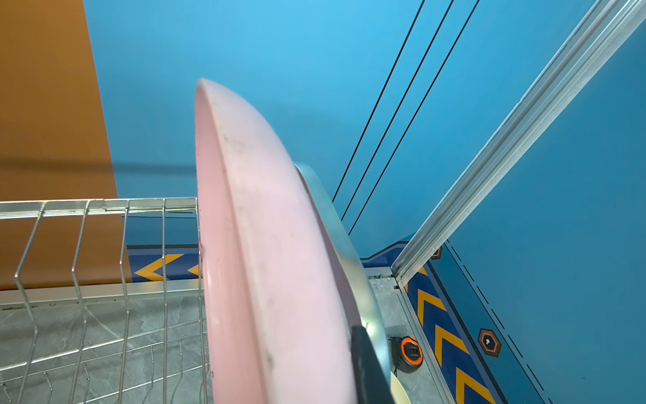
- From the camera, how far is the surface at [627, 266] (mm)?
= 350
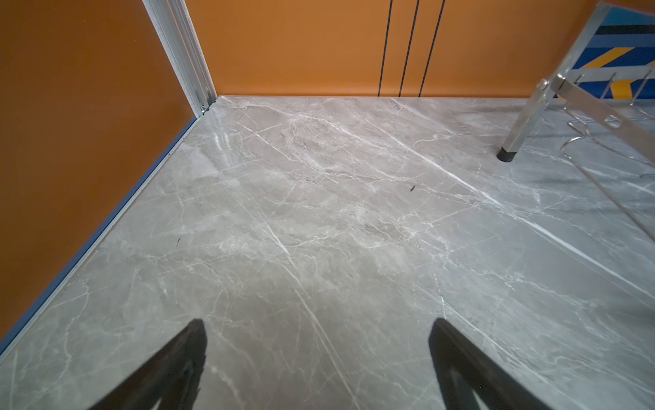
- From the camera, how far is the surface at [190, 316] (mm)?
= 177
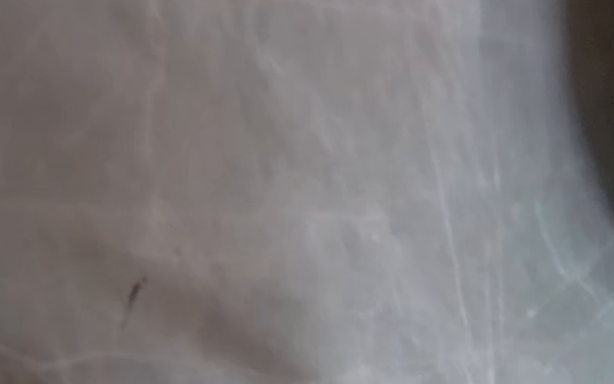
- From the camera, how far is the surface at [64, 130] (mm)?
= 83
